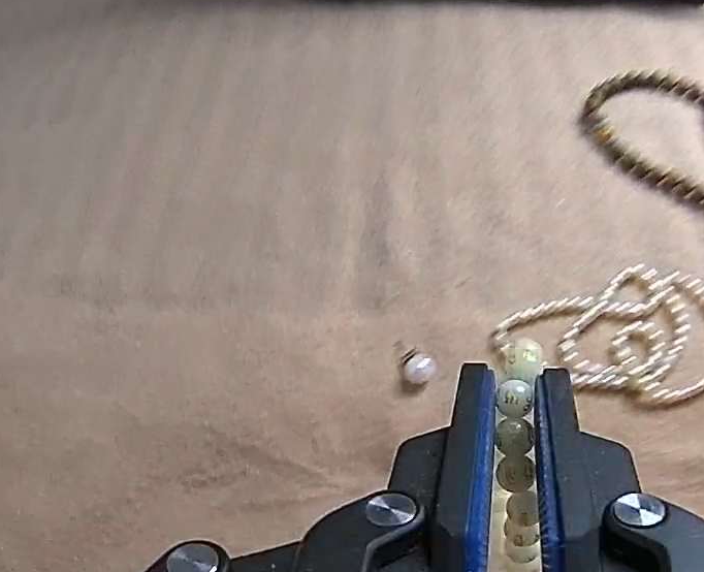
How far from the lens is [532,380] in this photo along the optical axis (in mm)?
120

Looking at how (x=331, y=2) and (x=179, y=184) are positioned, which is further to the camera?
(x=331, y=2)

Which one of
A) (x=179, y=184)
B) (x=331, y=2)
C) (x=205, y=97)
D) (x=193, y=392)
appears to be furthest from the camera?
(x=331, y=2)

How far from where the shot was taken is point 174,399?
0.220 m

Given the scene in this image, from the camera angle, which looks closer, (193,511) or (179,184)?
(193,511)

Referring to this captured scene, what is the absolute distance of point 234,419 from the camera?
0.702 feet

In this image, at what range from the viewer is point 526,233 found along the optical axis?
0.763 ft

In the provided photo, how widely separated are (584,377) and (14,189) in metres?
0.270

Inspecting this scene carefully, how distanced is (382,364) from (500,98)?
0.439ft

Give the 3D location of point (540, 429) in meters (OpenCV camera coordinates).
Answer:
(0.031, 0.025, 0.103)

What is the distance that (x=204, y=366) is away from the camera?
22.5cm

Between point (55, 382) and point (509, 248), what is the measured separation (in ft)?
0.605

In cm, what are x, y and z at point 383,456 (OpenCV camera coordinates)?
(0.9, 5.5, 20.1)

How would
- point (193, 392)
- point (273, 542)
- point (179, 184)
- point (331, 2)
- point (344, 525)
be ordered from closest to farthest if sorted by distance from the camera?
1. point (344, 525)
2. point (273, 542)
3. point (193, 392)
4. point (179, 184)
5. point (331, 2)

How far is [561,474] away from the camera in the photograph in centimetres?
8.9

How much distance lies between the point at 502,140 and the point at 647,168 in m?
0.062

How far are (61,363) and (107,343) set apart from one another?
0.023m

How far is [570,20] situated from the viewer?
29.1cm

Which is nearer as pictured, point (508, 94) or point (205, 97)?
point (508, 94)

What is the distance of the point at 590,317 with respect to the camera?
0.211m

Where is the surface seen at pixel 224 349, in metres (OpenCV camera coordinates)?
(-0.047, 0.023, 0.227)

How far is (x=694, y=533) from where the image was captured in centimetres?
7.0
